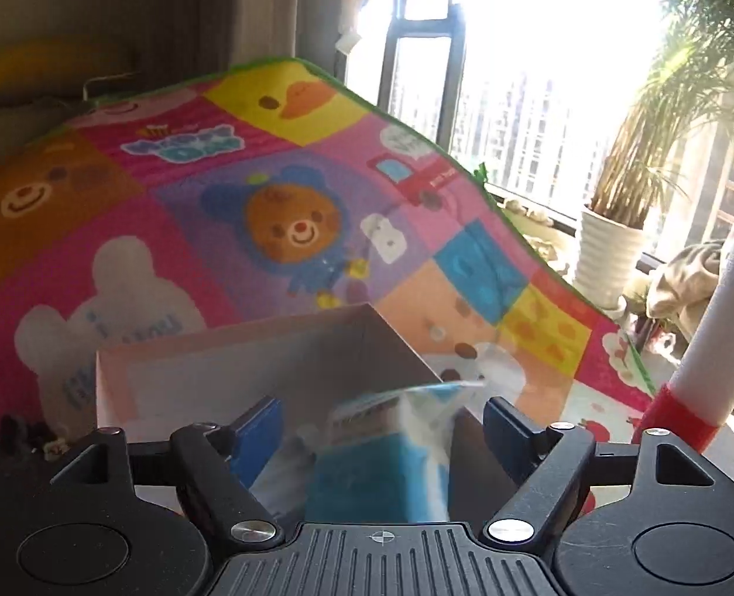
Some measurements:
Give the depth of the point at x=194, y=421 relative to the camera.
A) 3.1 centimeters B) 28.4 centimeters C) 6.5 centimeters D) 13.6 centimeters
B) 28.4 centimeters
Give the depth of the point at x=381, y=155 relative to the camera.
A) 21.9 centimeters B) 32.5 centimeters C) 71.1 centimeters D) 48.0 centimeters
D) 48.0 centimeters
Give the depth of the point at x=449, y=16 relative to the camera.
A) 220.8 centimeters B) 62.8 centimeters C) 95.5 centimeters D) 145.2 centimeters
A) 220.8 centimeters
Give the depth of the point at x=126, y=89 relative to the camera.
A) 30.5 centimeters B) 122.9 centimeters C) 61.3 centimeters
C) 61.3 centimeters
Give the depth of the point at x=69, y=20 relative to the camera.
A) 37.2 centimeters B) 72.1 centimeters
B) 72.1 centimeters
